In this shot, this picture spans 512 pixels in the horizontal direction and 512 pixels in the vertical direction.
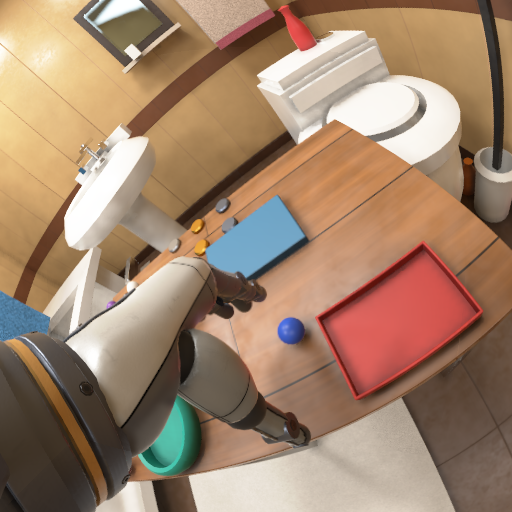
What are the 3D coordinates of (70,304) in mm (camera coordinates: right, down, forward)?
(-1291, 338, 1524)

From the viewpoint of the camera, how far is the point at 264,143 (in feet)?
6.382

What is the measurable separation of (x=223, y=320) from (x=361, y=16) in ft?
4.933

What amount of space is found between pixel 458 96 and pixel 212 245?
1.202m

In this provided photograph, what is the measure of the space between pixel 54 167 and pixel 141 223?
1.156 m

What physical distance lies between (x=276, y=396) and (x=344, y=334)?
91mm

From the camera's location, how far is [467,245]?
0.654 feet

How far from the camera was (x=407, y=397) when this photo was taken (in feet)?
2.439

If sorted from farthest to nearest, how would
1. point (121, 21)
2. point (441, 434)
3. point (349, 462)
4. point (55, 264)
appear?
point (55, 264) > point (121, 21) > point (349, 462) > point (441, 434)

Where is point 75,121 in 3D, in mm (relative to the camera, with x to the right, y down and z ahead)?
(-1241, -925, 1375)

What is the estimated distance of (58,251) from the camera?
198.8 centimetres

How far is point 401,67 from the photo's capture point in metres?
0.966

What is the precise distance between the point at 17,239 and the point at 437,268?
2.805 metres

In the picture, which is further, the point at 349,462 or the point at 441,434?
the point at 349,462

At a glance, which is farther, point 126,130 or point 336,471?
point 126,130

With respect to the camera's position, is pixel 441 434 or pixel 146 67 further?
pixel 146 67

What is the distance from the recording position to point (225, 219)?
439 millimetres

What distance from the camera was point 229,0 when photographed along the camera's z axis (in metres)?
1.028

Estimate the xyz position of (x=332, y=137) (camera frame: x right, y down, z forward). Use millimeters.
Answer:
(124, -193, 392)

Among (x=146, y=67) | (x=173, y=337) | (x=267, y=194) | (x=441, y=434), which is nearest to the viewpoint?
(x=173, y=337)

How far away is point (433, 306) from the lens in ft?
0.639

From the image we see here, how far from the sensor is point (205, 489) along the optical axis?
0.903 meters

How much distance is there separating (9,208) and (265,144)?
7.354ft
